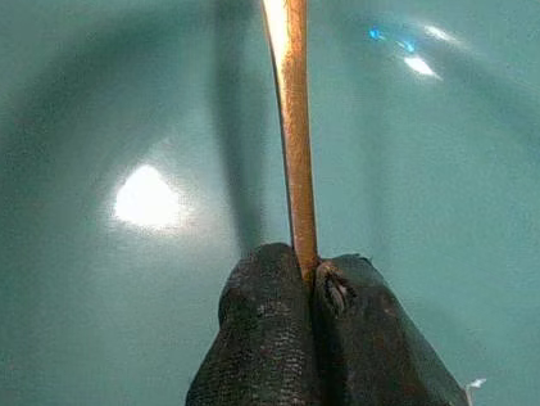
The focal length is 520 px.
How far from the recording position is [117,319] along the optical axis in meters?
0.106

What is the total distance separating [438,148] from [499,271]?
1.54 inches

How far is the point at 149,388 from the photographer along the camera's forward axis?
0.103 metres

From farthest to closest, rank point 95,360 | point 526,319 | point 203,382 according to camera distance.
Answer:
point 526,319 > point 95,360 > point 203,382

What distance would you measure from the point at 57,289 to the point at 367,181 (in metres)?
0.082

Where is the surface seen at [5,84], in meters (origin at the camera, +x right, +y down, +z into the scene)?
(-0.052, -0.023, 0.103)

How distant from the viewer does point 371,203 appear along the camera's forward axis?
0.140 m

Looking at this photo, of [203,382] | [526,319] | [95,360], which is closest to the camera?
[203,382]

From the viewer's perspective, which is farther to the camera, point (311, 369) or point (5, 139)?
point (5, 139)

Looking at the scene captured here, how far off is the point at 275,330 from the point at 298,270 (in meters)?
0.019

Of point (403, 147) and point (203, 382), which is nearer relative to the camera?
point (203, 382)

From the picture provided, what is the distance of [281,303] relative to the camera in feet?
0.246

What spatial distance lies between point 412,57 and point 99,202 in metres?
0.099

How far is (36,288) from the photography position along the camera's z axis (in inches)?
4.01

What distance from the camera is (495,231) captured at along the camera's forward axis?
15.0cm

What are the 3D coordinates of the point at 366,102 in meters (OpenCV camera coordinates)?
(0.027, -0.029, 0.151)

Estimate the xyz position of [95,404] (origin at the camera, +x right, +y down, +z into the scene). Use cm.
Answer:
(-3.4, 3.9, 9.9)

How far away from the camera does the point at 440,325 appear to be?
0.134 m

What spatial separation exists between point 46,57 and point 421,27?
103mm

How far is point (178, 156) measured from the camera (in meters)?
0.126

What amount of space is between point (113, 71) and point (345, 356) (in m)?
0.085

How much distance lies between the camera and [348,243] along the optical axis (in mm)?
133

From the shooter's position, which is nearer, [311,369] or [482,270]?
[311,369]
